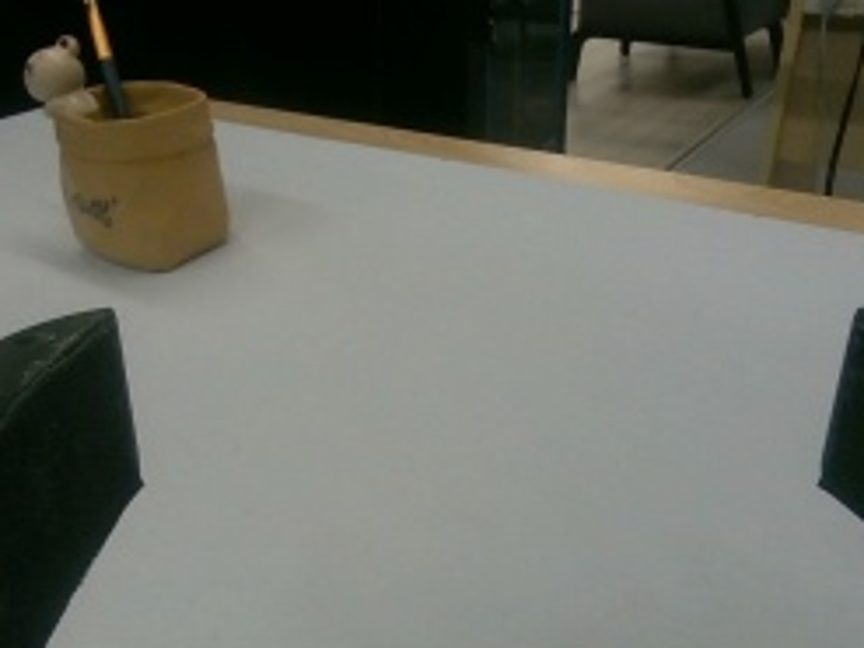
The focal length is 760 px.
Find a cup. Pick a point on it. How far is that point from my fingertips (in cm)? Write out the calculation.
Where the fingertips would meet: pixel (486, 405), depth ~ 11.2 cm
Cup: pixel (141, 159), depth ~ 35.3 cm
Forward = object depth - fingertip depth = 35.3 - 11.2 = 24.1 cm
Right of the fingertips ~ -14.1 cm
Down from the fingertips ~ -10.0 cm
Total distance = sqrt(forward**2 + right**2 + down**2) = sqrt(24.1**2 + (-14.1)**2 + (-10.0)**2) = 29.7 cm
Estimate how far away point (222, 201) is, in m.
0.398
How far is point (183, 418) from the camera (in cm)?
28.1
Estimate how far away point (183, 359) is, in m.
0.315
